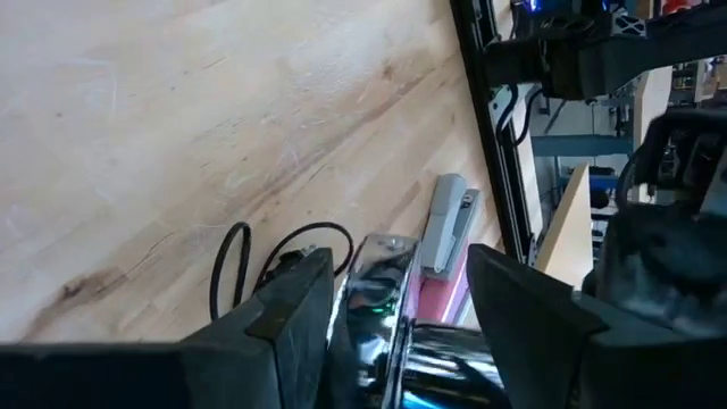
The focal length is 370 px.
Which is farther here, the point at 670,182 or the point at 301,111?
the point at 301,111

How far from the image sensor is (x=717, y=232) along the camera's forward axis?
0.133 meters

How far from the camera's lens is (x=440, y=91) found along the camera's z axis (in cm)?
42.1

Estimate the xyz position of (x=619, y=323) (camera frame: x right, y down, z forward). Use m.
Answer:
(0.044, 0.021, 0.062)

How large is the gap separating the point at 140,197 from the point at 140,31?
87mm

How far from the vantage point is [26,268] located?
0.541 ft

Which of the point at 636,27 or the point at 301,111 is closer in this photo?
the point at 301,111

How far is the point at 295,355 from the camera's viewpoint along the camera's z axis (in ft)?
0.245

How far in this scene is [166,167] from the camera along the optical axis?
0.206 metres

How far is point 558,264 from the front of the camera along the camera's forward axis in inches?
29.48

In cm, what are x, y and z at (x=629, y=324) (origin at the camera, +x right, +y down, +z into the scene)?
(4.5, 2.1, 6.2)

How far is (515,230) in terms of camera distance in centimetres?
57.6

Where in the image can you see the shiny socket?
[375, 298]

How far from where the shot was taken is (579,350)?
0.060 m

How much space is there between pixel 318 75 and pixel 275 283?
23.7 cm

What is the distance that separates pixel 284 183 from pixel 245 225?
0.042 m

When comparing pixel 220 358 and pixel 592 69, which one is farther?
pixel 592 69

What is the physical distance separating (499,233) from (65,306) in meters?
0.533
